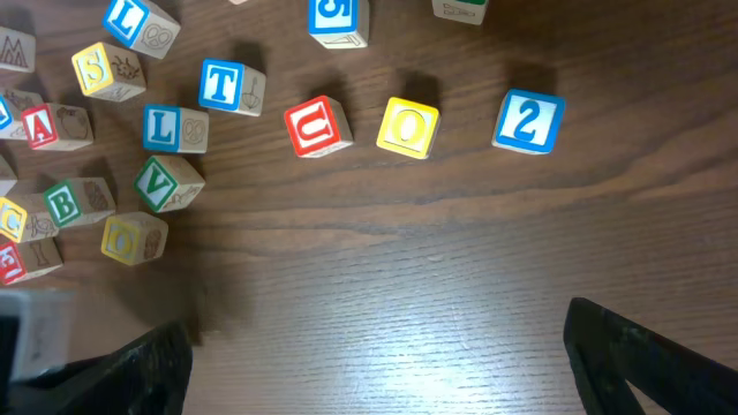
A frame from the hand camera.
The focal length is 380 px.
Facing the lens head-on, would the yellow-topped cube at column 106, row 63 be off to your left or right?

Right.

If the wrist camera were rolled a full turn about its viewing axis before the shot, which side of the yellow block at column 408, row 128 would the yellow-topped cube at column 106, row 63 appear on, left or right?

Left.

